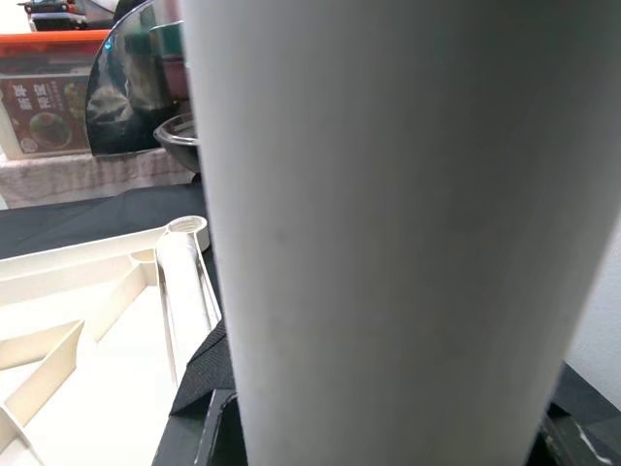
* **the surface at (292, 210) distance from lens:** 5 cm
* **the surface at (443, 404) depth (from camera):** 6 cm
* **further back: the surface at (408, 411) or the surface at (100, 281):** the surface at (100, 281)
